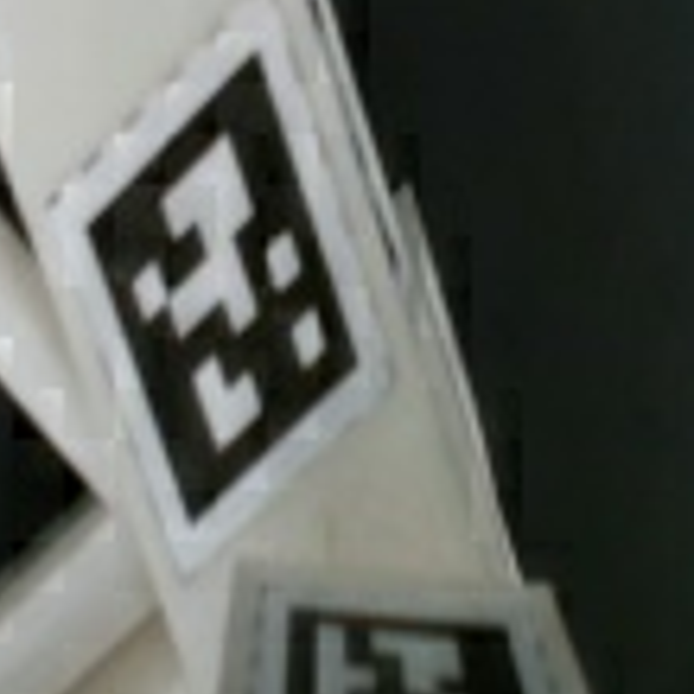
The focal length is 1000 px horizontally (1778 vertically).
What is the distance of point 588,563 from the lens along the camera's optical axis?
205mm

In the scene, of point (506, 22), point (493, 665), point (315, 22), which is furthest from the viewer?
point (506, 22)

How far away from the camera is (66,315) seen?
0.108m

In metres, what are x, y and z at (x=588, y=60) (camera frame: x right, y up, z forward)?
(0.045, 0.030, 0.192)

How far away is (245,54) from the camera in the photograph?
0.104 meters

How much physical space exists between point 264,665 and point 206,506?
0.035 m

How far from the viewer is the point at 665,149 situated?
0.635 feet

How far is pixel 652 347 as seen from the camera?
199 millimetres

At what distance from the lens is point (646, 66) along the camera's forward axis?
19.2 cm

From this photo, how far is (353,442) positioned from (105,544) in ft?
0.110

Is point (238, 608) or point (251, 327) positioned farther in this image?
point (251, 327)

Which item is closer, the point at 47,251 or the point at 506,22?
the point at 47,251

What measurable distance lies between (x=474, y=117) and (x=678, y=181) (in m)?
0.039

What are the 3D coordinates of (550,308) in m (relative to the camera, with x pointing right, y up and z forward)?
(0.040, 0.004, 0.198)

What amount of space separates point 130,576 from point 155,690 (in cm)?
1.0

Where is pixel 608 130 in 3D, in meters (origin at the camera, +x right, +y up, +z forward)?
(0.050, 0.023, 0.193)

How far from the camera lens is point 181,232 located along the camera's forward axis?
10.6 cm

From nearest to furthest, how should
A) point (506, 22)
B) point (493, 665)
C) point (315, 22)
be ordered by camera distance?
point (493, 665), point (315, 22), point (506, 22)

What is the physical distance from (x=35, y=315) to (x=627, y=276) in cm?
12.0

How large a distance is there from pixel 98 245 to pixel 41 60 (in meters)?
0.012

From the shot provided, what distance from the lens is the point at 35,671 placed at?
0.123m

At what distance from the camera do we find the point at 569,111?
0.634ft

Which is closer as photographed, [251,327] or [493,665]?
[493,665]
